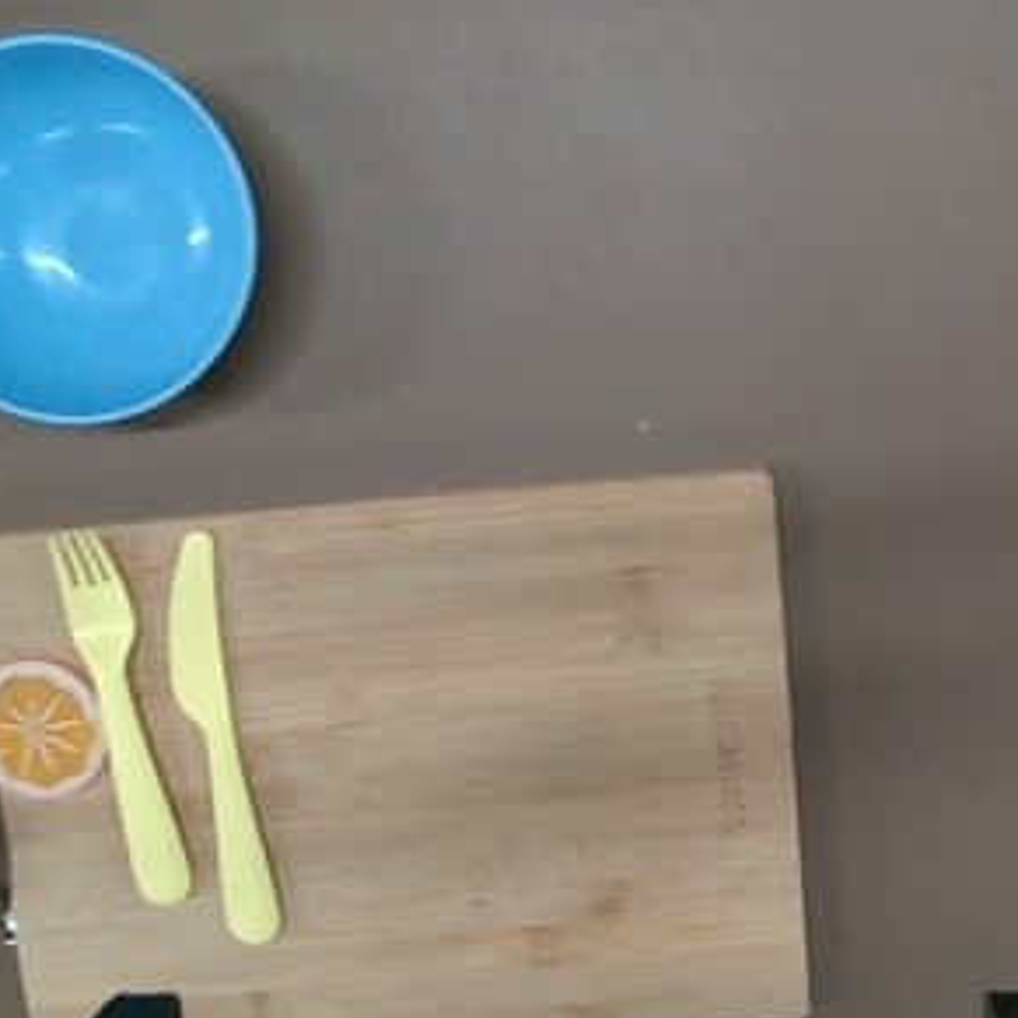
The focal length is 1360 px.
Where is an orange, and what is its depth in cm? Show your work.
Pixel: (36, 715)
Endpoints: (34, 662), (34, 795)
Size in pixels = 795 - 662 = 133 px
True size ~ 5.5 cm
Distance = focal length * true size / size in pixels = 1360 * 5.5 / 133 = 56.2 cm
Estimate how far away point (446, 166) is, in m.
0.52
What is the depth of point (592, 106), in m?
0.52
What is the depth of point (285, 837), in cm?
55.5
